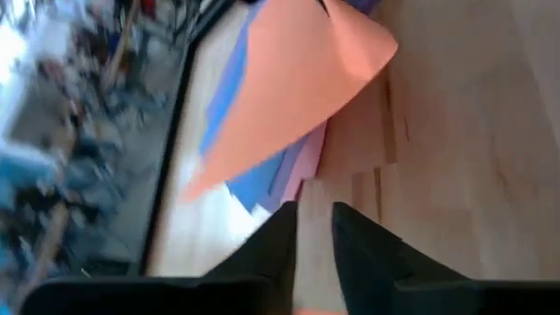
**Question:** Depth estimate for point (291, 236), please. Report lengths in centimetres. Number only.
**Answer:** 7.9

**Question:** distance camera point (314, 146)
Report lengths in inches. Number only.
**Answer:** 12.1

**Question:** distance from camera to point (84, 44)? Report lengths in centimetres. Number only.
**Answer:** 373.4

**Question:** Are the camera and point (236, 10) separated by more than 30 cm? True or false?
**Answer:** True.

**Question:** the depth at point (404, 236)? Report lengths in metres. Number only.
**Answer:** 0.207

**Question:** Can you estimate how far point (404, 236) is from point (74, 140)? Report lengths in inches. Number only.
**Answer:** 167.2

